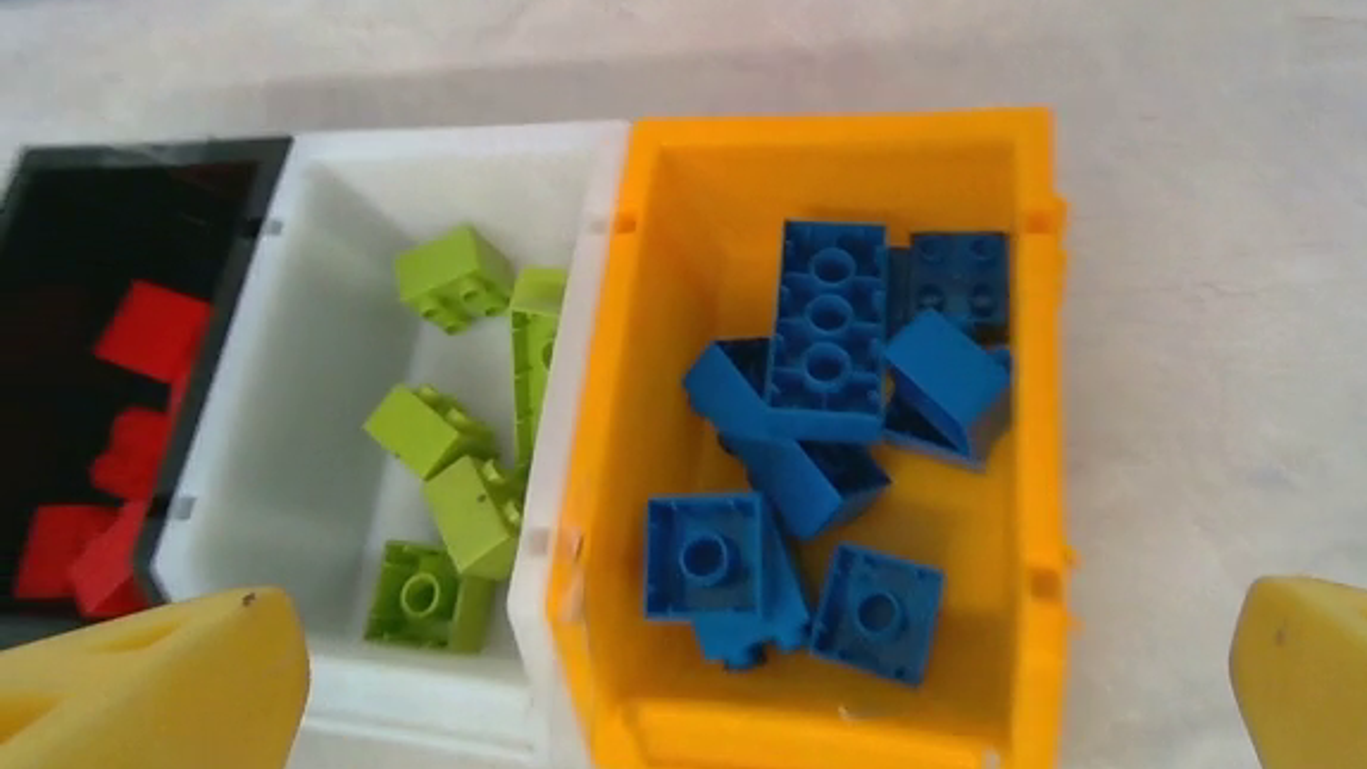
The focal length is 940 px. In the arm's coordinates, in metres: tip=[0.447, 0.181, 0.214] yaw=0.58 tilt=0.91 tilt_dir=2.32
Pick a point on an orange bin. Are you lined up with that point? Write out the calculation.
Orange bin: pixel (810, 136)
Going straight down, the gripper lands at: (905, 684)
Error right in the picture ~ -0.012 m
Error up in the picture ~ 0.141 m
Picture right, in the arm's axes = (cos(yaw), sin(yaw)) = (cos(0.58), sin(0.58)) = (0.836, 0.548)
Picture up, in the arm's axes = (-sin(yaw), cos(yaw)) = (-0.548, 0.836)
Move = error right * picture right + error up * picture up = -0.012 * (0.836, 0.548) + 0.141 * (-0.548, 0.836) = (-0.087, 0.111) m
Goal = tip + move = (0.447, 0.181) + (-0.087, 0.111) = (0.360, 0.292) m
Length of the move = sqrt((-0.087)**2 + 0.111**2) = 0.141 m
Lined up (within 0.02 m)? 0.141 >= 0.02, so no
